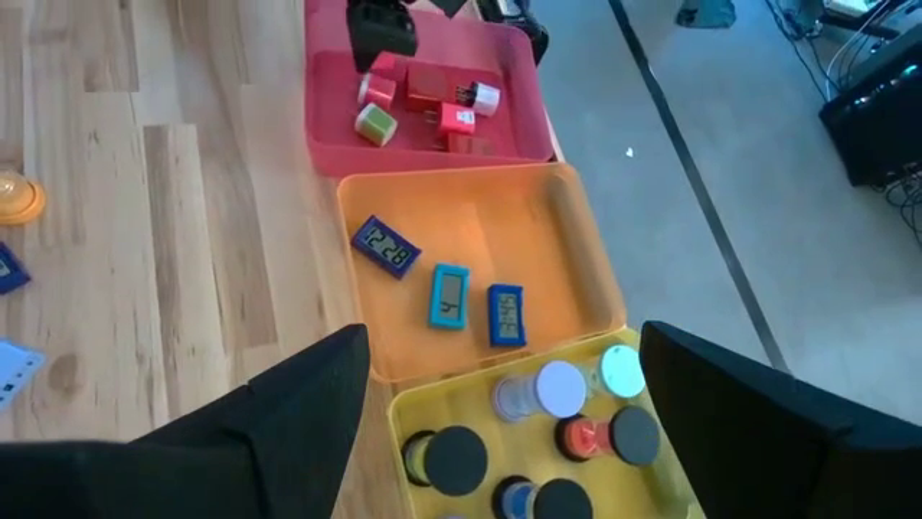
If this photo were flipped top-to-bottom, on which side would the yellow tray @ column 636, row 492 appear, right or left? right
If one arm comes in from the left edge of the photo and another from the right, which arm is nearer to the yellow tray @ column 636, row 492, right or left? right
